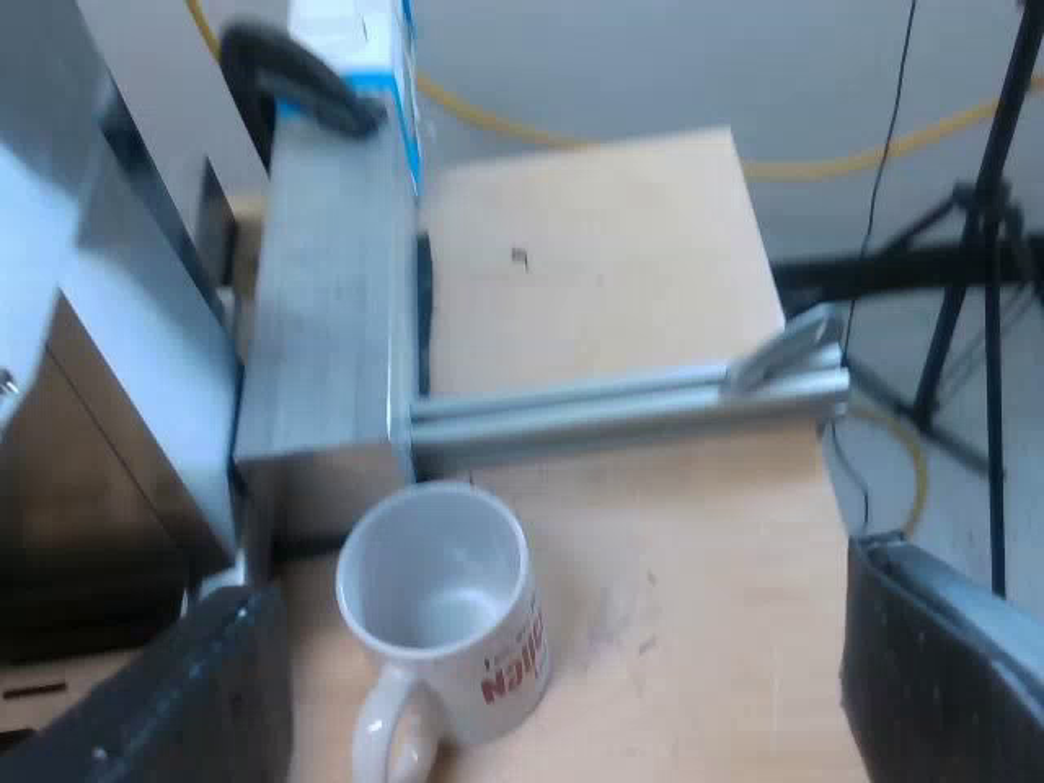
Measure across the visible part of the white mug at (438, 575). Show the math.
Physical span ~ 12.1 cm
Endpoints: (430, 482), (453, 742)
Span in the image = sqrt((453 - 430)**2 + (742 - 482)**2) = 261 px
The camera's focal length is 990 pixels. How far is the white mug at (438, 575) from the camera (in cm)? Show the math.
Depth = focal length * physical span / span in the image = 990 * 12.1 / 261 = 45.9 cm
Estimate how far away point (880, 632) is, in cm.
10.1
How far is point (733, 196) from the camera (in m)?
0.69
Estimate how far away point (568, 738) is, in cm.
46.4
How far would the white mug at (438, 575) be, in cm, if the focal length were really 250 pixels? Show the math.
Depth = focal length * physical span / span in the image = 250 * 12.1 / 261 = 11.6 cm
